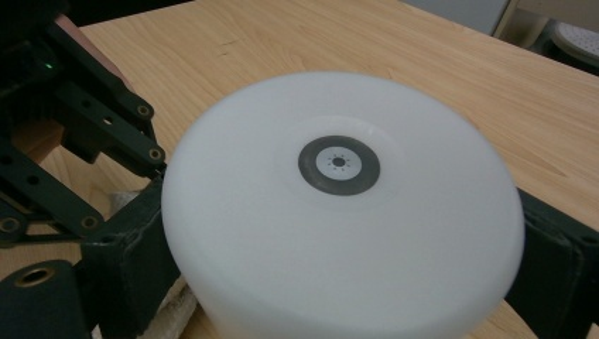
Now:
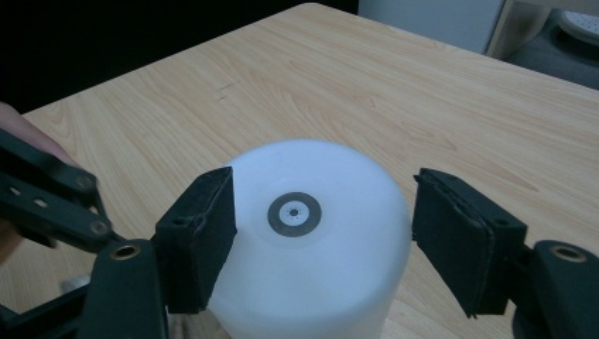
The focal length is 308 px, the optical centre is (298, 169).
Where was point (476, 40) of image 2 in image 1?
hidden
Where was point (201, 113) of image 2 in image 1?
[200, 67]
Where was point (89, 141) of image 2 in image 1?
hidden
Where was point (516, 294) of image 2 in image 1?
on the gripper
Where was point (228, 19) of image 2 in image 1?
out of view
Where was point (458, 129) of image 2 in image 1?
[480, 109]
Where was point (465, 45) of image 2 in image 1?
hidden
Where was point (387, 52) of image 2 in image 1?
[404, 28]
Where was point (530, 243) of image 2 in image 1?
hidden
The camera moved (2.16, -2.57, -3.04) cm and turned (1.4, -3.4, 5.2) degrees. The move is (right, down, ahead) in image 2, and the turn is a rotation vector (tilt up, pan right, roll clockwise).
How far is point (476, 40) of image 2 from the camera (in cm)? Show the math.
In image 1: hidden, so can't triangulate
Estimated depth ~ 136.4 cm
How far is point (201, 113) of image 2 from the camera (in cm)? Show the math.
In image 1: (200, 67)
Lens distortion: small
Corrected for the turn = (200, 67) rotated by (-1.4, 3.4, -5.2) degrees = (212, 85)
Disparity in y = 85 - 113 = -28 px
Pixels from centre = 85 - 169 = -84 px
Depth = (focal length * move down - pixels from centre * move ahead) / disparity = (308 * (-2.57) - (-84) * (-3.04)) / (-28) = (-791.56 - 255.36) / (-28) = -1046.92 / (-28) = 37.4 cm
